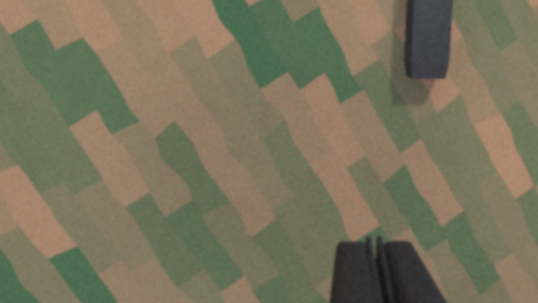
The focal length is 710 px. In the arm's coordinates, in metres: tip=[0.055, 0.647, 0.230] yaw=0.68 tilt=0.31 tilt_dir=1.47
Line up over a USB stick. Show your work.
USB stick: at (429, 3)
Going straight down, the gripper lands at: (216, 75)
Gap right in the image ≈ 0.071 m
Gap up in the image ≈ 0.023 m
Image right, in the arm's axes = (cos(yaw), sin(yaw)) = (cos(0.68), sin(0.68)) = (0.778, 0.629)
Image up, in the arm's axes = (-sin(yaw), cos(yaw)) = (-0.629, 0.778)
Move = gap right × image right + gap up × image up = 0.071 × (0.778, 0.629) + 0.023 × (-0.629, 0.778) = (0.041, 0.063) m
Target = tip + move = (0.055, 0.647) + (0.041, 0.063) = (0.096, 0.710) m
Length of the move = √(0.041² + 0.063²) = 0.075 m
Lined up before the move (within 0.02 m)? 0.075 ≥ 0.02, so no
